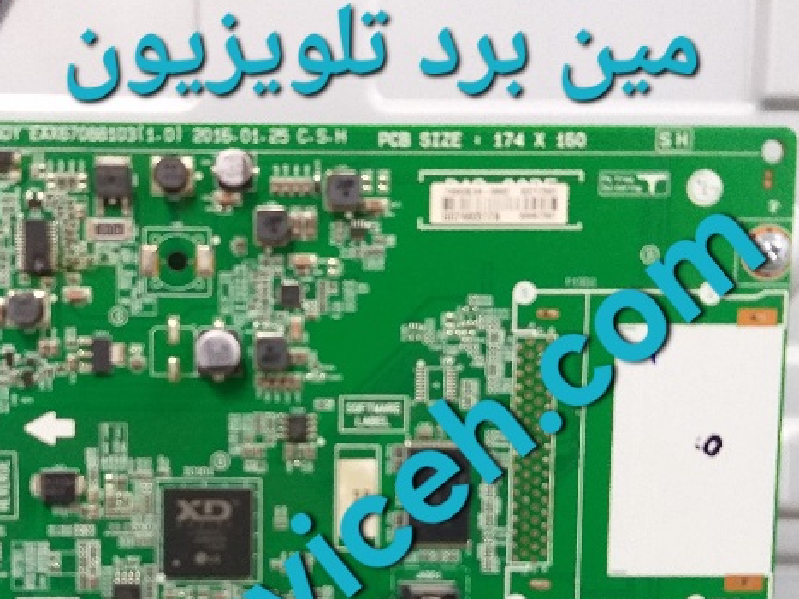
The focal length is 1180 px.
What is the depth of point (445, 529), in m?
0.225
